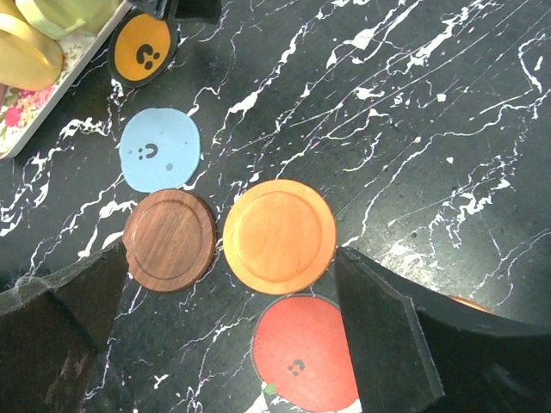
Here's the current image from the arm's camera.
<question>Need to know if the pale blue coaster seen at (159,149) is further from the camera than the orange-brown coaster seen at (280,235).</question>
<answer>yes</answer>
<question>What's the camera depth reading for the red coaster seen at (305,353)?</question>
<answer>approx. 273 millimeters</answer>
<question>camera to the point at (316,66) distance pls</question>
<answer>approx. 318 millimeters</answer>
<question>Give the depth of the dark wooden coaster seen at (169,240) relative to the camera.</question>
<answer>approx. 314 millimeters</answer>
